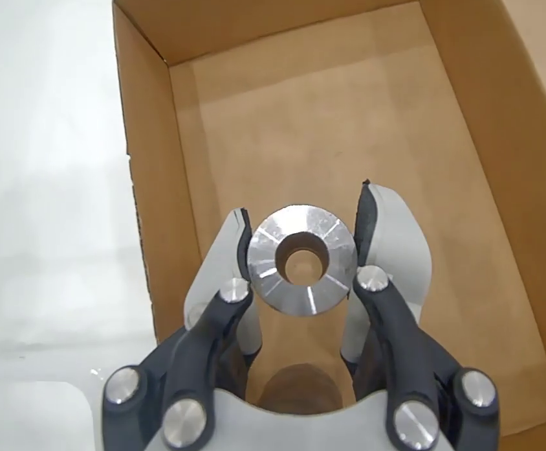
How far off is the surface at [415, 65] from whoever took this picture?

about 20.2 cm

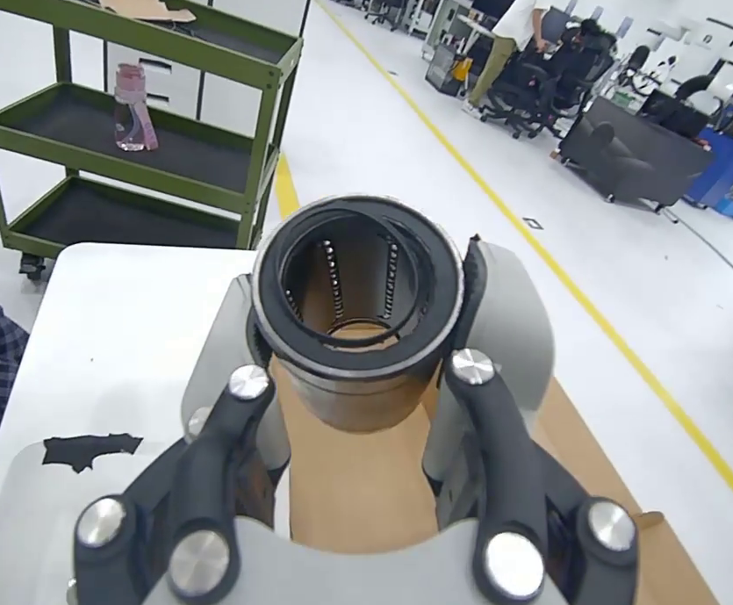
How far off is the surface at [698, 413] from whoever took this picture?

about 164.0 cm

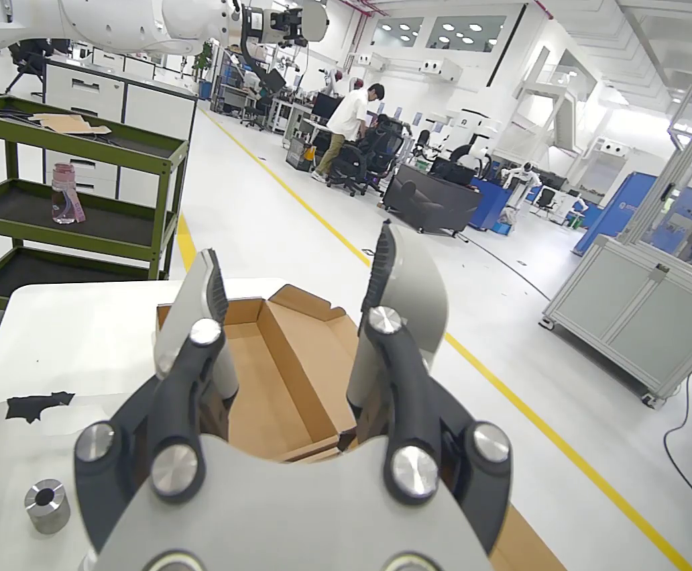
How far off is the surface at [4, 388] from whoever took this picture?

about 40.5 cm

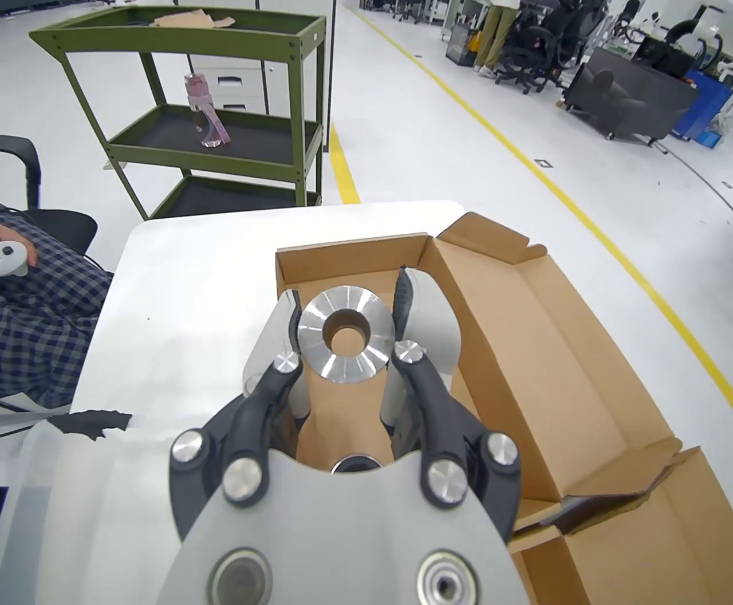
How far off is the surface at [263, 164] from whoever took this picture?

about 80.4 cm

